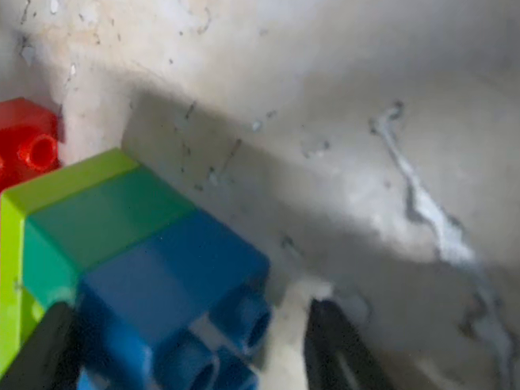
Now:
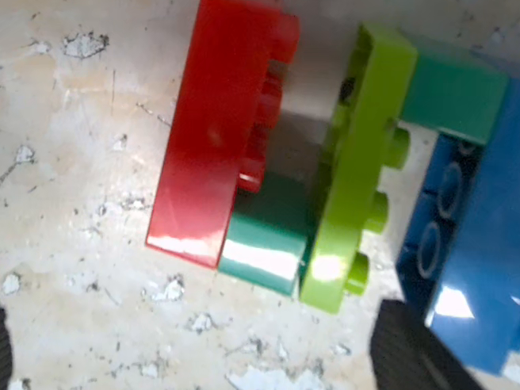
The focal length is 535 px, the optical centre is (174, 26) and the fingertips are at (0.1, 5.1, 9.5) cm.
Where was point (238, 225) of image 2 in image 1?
out of view
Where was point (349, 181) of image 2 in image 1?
[3, 333]
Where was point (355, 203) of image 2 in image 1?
[5, 354]
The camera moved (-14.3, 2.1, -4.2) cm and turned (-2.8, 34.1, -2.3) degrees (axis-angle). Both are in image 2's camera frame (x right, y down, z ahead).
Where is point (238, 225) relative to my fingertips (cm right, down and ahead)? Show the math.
Match in image 1: out of view, so can't triangulate
Depth: about 12.8 cm
Right of the camera: about 1.5 cm
Down from the camera: about 4.4 cm
Offset = (right, down, depth) - fingertips = (1.5, 4.4, 12.8) - (0.1, 5.1, 9.5) = (1.4, -0.7, 3.3) cm
Between the fingers? no
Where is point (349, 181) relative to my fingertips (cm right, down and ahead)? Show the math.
Match in image 1: (3, 333)
Lens distortion: small
With the camera's turn undone = (3, 333) rotated by (2.8, -34.1, 2.3) degrees = (-510, 433)
Disparity in x = -510 - 349 = -859 px
Pixels from centre = -510 - 174 = -684 px
Depth = (focal length * move right - pixels from centre * move ahead) / disparity = (535 * (-14.3) - (-684) * (-4.2)) / (-859) = (-7650.5 - 2872.8) / (-859) = -10523.3 / (-859) = 12.3 cm
Right of the camera: about 4.0 cm
Down from the camera: about 3.3 cm
Offset = (right, down, depth) - fingertips = (4.0, 3.3, 12.3) - (0.1, 5.1, 9.5) = (3.9, -1.8, 2.8) cm
Between the fingers? no
